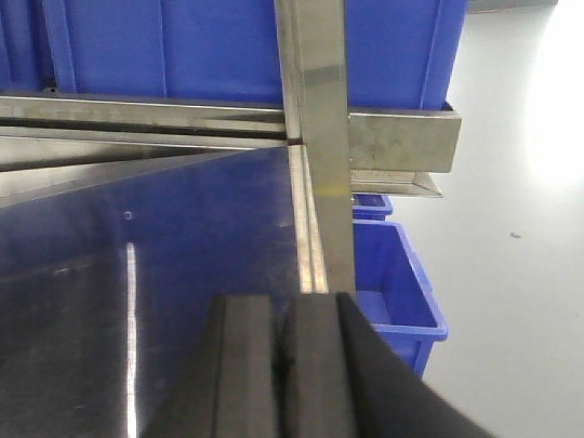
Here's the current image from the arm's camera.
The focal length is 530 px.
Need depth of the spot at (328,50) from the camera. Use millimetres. Approximately 491 millimetres
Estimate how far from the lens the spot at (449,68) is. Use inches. Approximately 23.4 inches
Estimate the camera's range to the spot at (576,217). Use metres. Approximately 1.877 metres
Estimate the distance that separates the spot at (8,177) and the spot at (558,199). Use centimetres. Approximately 192.4 centimetres
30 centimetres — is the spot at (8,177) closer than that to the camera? No
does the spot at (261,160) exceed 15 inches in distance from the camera Yes
